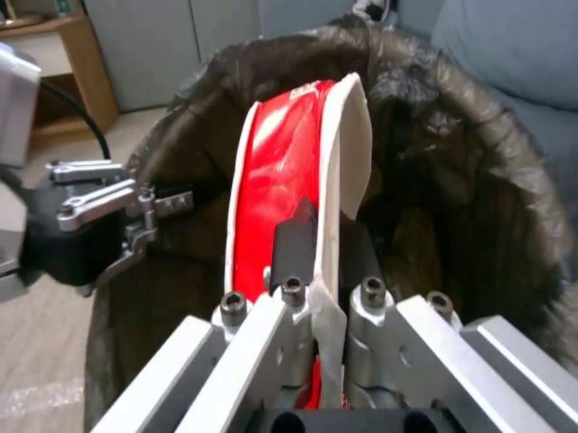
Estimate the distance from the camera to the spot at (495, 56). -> Roughly 68.3 cm.
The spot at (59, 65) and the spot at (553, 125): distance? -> It comes to 181.9 cm.
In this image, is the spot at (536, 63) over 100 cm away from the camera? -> No
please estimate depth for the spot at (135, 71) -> 163.6 cm from the camera.
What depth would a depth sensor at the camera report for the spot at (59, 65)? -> Somewhere near 136.3 cm.
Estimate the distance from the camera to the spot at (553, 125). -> The depth is 54.2 cm.
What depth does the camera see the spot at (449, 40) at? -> About 81.9 cm.
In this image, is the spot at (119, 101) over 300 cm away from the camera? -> No
